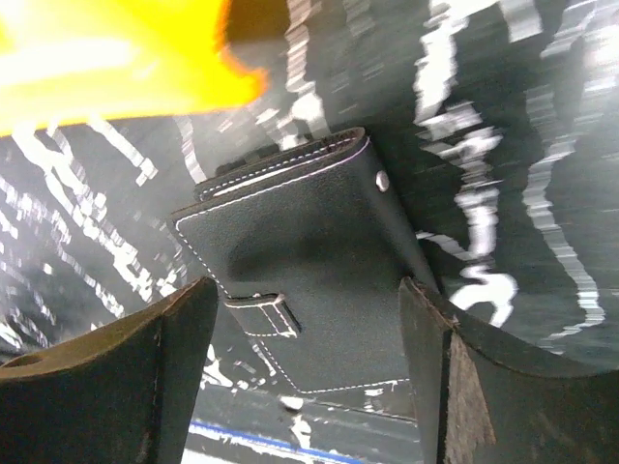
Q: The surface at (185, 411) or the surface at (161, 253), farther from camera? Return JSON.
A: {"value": "surface at (161, 253)"}
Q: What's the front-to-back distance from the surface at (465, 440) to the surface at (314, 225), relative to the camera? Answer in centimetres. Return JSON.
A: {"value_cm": 5.2}
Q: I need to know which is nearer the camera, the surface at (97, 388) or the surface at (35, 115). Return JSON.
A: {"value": "surface at (97, 388)"}
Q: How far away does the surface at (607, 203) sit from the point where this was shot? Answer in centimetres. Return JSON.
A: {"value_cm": 11.6}
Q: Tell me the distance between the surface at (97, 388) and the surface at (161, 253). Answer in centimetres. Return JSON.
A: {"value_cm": 14.3}
